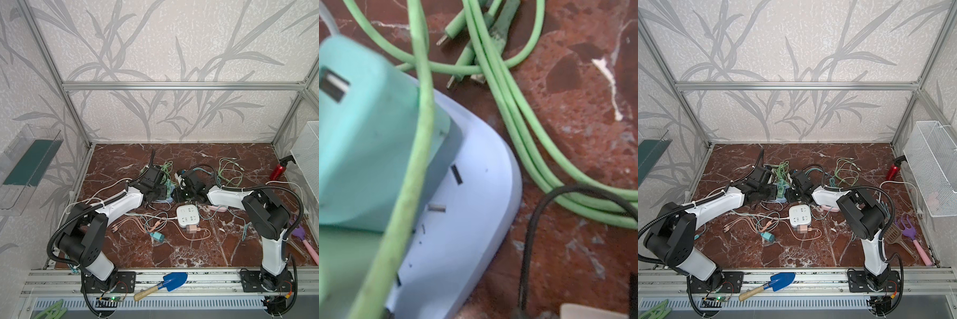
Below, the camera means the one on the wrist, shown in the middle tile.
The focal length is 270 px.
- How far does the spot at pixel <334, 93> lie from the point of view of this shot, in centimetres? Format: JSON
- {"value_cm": 6.1}
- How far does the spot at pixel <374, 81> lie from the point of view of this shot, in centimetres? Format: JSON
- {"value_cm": 6.0}
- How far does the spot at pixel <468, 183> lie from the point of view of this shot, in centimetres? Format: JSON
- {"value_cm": 9.7}
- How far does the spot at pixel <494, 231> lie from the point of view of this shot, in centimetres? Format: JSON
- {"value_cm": 9.5}
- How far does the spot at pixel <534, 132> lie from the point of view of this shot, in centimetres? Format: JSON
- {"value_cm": 12.5}
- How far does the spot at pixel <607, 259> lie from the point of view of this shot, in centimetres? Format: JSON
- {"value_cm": 11.0}
